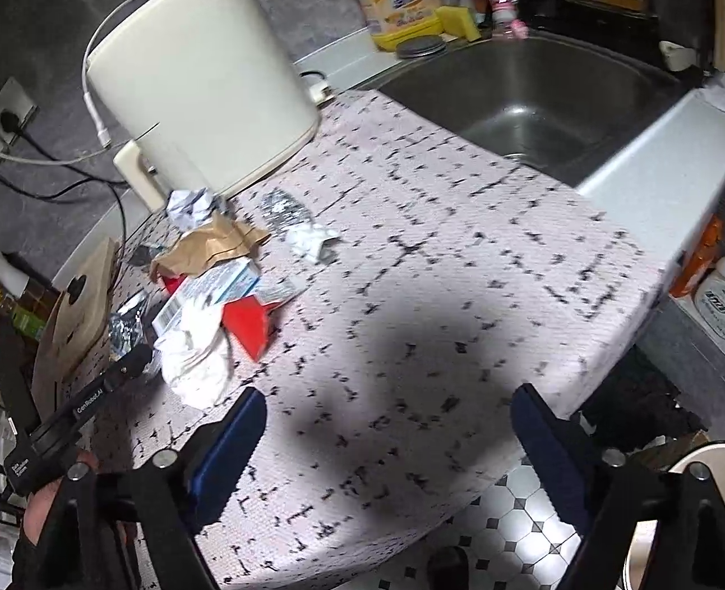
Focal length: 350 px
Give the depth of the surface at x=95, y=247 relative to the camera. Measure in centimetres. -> 48.6 cm
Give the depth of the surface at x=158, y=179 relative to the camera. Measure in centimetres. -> 42.4 cm
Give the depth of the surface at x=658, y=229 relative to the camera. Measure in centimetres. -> 17.0 cm
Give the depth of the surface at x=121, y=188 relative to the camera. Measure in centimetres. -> 46.8 cm
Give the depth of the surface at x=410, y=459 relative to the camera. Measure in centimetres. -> 16.7 cm
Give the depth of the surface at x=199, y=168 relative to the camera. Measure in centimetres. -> 32.4 cm
